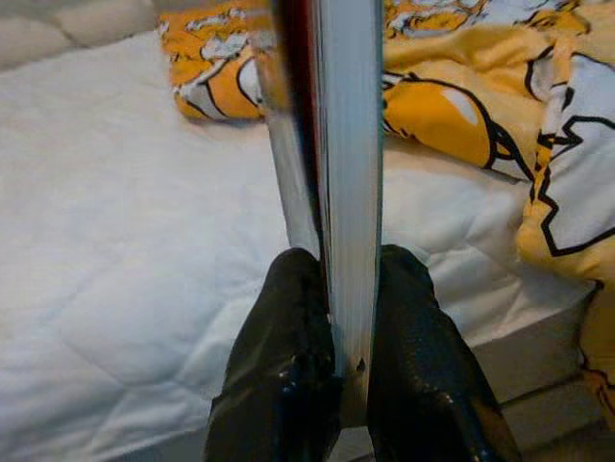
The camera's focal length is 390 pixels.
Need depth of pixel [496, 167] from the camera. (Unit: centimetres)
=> 38.3 cm
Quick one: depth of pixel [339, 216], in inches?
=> 2.4 in
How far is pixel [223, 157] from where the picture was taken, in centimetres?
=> 49.6 cm
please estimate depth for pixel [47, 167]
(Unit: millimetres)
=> 561 mm
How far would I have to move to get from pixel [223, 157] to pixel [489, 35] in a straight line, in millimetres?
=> 341 mm
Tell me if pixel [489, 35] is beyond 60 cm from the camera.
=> No
